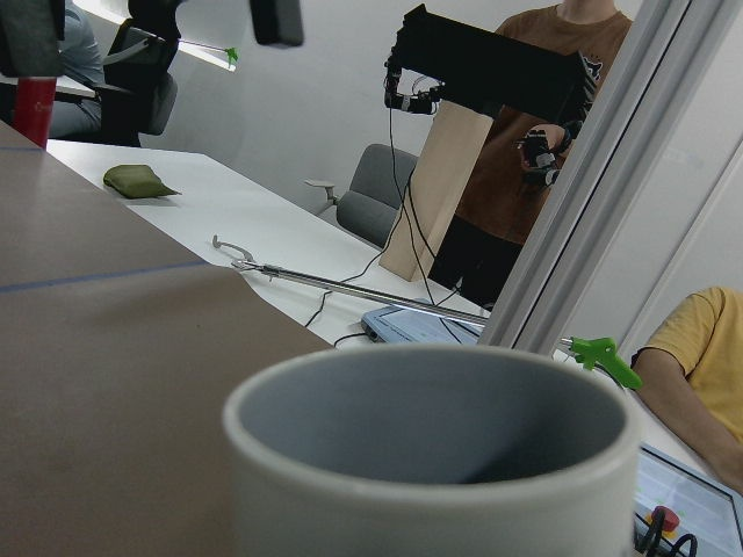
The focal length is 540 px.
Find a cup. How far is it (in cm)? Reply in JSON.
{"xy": [422, 449], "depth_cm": 15.7}
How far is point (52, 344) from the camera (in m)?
0.452
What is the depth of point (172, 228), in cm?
103.2
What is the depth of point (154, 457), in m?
0.380
